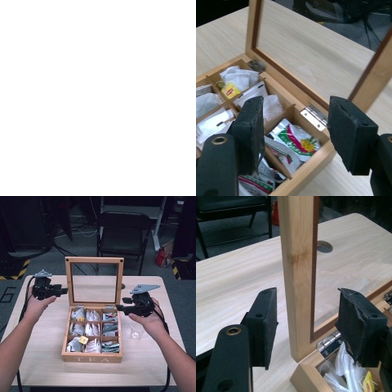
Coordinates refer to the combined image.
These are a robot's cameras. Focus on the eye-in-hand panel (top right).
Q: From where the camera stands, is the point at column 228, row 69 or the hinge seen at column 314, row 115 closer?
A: The hinge seen at column 314, row 115
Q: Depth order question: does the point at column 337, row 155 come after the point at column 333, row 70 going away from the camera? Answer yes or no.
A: Yes
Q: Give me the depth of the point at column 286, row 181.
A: 18.9cm
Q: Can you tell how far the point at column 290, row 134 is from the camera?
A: 24.0cm
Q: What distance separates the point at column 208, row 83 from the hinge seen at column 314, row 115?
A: 18.3cm
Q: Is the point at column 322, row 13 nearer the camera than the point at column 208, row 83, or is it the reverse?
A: The point at column 322, row 13
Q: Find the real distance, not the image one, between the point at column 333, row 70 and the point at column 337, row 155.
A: 14.3cm
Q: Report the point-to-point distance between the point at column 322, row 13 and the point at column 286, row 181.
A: 19.1cm
